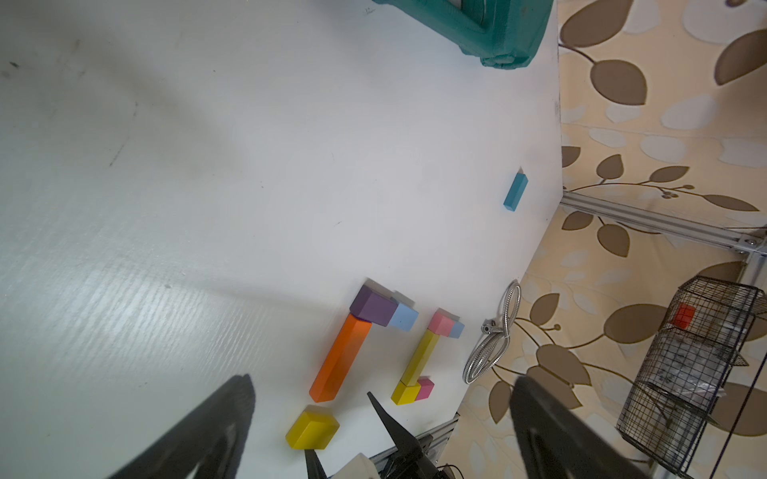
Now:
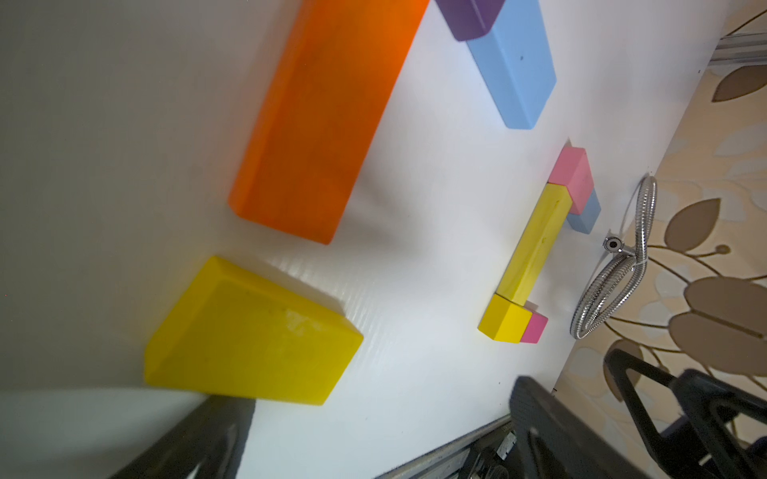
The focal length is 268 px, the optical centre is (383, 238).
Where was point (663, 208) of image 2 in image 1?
[531, 294]
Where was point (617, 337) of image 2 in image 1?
[498, 379]
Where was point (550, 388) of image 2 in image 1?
[451, 416]
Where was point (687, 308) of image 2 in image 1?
[536, 363]
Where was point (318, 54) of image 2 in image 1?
[337, 361]
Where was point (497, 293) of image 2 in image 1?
[401, 382]
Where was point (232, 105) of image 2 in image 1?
[314, 371]
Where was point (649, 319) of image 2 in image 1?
[516, 368]
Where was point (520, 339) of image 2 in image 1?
[415, 399]
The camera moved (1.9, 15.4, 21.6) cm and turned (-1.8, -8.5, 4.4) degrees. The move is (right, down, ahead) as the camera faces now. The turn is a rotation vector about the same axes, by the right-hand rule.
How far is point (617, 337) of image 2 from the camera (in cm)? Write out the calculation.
In image 1: (498, 379)
Lens distortion: small, but non-square pixels can throw off triangulation
Depth by eye: about 53.9 cm
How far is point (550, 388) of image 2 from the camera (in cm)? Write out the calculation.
In image 1: (451, 416)
Lens distortion: small, but non-square pixels can throw off triangulation
Depth by eye: about 50.1 cm
